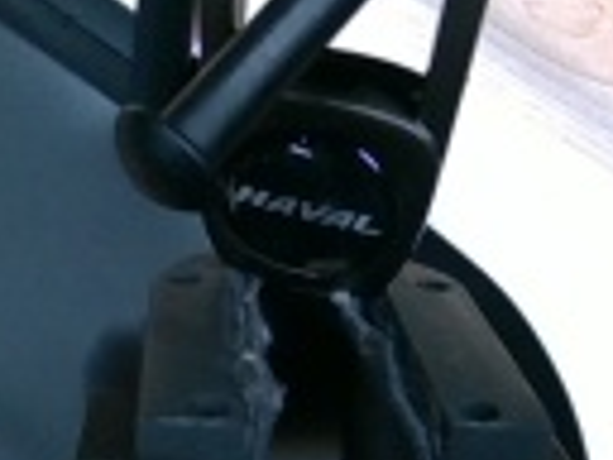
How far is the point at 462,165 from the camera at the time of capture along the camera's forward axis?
274 mm

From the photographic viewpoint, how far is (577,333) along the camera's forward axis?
0.893 ft

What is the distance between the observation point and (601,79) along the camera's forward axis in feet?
0.94

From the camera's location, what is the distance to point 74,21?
9.98 inches

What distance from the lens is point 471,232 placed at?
271 millimetres

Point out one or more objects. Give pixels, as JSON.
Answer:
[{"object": "peg", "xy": [280, 40]}, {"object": "black key fob", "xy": [304, 203]}]

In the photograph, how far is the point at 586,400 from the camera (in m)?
0.27

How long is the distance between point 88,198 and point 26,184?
1.5cm

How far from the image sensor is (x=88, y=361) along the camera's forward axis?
243 mm

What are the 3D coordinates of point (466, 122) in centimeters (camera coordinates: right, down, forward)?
(4.0, -2.7, 27.6)

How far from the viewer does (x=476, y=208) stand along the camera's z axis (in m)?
0.27

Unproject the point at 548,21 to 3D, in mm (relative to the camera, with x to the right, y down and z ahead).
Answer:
(63, -54, 285)

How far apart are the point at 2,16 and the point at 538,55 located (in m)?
0.14
